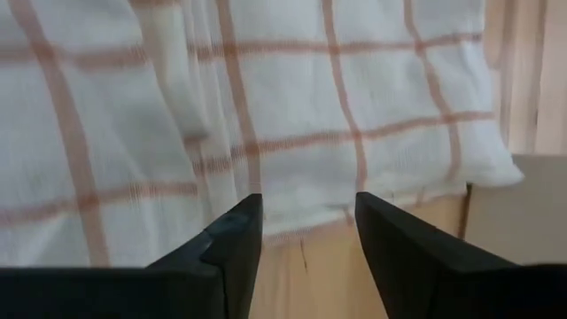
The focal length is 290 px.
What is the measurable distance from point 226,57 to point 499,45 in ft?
0.814

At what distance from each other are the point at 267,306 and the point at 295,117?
117 millimetres

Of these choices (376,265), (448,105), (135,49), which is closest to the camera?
(376,265)

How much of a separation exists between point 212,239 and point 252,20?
13.5 cm

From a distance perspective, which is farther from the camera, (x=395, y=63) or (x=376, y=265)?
(x=395, y=63)

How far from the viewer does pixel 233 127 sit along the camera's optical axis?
161mm

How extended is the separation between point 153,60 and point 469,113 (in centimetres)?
24.4

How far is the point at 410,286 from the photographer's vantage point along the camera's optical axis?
0.229ft

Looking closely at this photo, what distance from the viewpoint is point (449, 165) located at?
0.775ft

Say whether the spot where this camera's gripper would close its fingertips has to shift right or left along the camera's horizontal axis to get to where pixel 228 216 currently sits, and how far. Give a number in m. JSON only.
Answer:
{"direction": "left", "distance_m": 0.026}

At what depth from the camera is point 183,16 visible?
14.6 cm

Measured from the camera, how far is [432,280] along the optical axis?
61mm

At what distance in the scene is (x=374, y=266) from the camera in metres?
0.089

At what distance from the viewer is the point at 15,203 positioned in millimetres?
123

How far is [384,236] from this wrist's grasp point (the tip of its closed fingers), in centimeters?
3.3

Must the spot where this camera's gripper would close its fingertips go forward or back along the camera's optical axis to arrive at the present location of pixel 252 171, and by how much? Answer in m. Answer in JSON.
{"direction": "forward", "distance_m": 0.058}

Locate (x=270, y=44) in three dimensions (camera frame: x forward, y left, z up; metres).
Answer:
(0.166, 0.007, 0.067)

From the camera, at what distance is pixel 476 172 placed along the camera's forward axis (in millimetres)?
242

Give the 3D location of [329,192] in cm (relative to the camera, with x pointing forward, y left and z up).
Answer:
(18.9, -3.1, -2.1)

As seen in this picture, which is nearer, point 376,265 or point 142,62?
point 376,265

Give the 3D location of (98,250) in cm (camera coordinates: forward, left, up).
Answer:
(13.7, 8.8, -4.3)

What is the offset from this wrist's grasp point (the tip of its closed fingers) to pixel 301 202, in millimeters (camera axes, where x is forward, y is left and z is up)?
(72, -2, -8)

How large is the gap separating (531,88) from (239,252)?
13.44 inches

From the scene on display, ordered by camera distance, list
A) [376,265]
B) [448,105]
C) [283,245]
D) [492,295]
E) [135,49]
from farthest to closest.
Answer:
1. [448,105]
2. [283,245]
3. [135,49]
4. [376,265]
5. [492,295]

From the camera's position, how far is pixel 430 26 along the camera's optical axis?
0.217 meters

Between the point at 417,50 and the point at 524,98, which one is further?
the point at 524,98

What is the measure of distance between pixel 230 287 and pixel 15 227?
12.0 centimetres
